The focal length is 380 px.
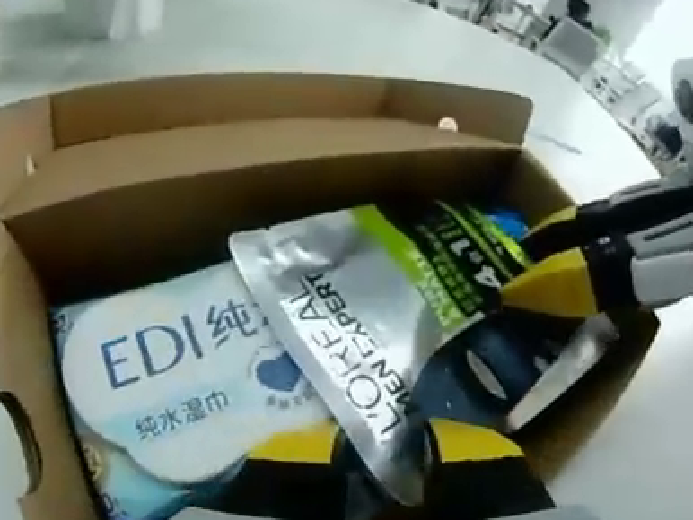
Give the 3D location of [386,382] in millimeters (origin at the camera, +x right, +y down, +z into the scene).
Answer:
(13, 42, 124)

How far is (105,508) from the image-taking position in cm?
8.6

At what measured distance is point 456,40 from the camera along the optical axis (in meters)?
0.687

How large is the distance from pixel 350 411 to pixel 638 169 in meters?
0.867

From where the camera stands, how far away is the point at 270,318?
130 mm

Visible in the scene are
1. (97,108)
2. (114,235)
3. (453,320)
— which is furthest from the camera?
(97,108)

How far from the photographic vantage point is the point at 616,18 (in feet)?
11.965

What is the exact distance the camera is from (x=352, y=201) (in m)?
0.184

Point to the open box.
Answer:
[27, 382]

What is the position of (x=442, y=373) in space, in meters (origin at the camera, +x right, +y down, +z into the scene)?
(0.035, 0.043, 0.135)

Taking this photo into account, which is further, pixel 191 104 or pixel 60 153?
pixel 191 104

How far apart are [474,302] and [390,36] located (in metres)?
0.548

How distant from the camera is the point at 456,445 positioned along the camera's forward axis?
9.1 cm

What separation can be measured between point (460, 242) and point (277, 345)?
11.3 cm

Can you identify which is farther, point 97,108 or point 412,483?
point 97,108

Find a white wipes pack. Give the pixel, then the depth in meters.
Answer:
(191, 382), 0.111 meters

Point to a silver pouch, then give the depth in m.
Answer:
(356,314), 0.139 m

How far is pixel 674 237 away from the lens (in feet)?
0.353

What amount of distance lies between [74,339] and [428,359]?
130 mm

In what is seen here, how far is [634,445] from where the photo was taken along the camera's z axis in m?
0.214
